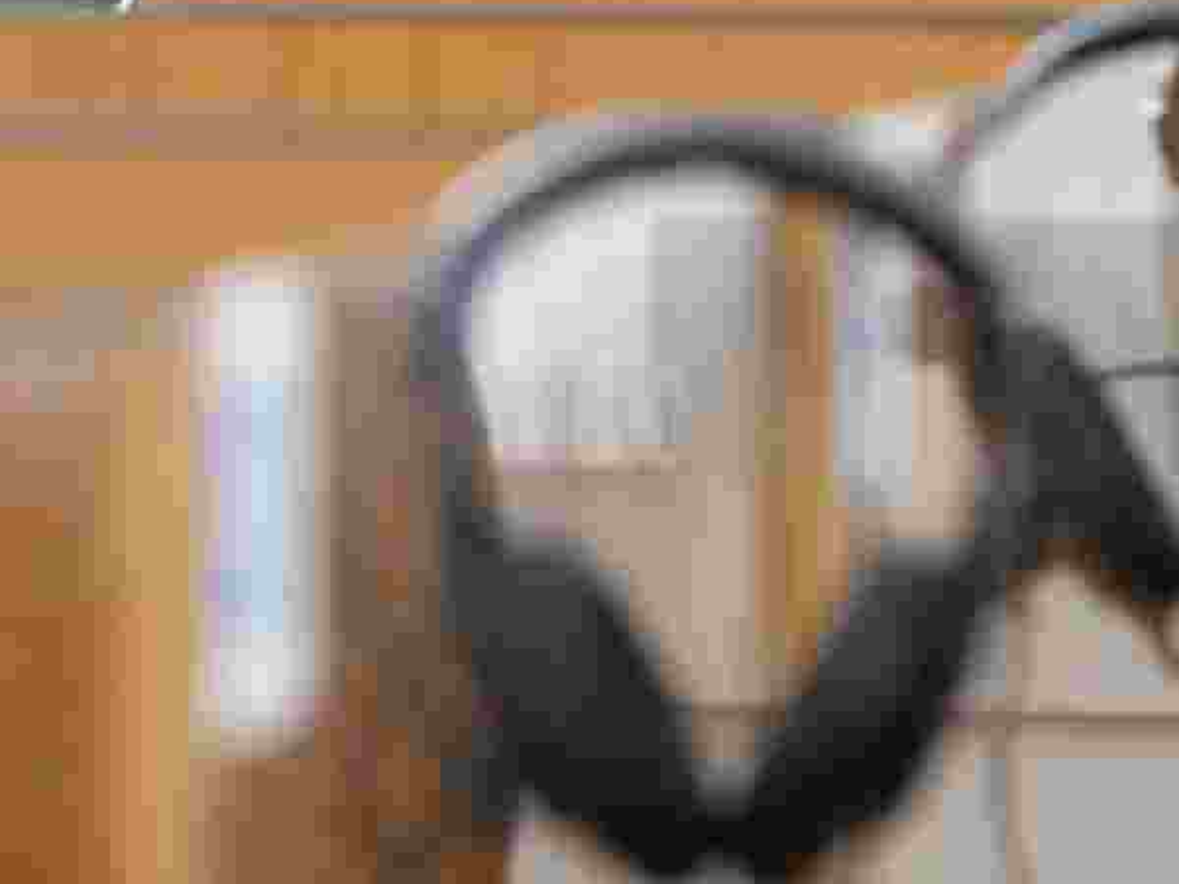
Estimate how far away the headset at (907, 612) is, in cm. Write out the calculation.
Endpoints: (764, 119), (764, 883)
Physical size ≈ 16.2 cm
Size in the image = 883 - 119 = 764 px
Focal length ≈ 11010 px
Depth = focal length × physical size / size in the image = 11010 × 16.2 / 764 = 233.5 cm
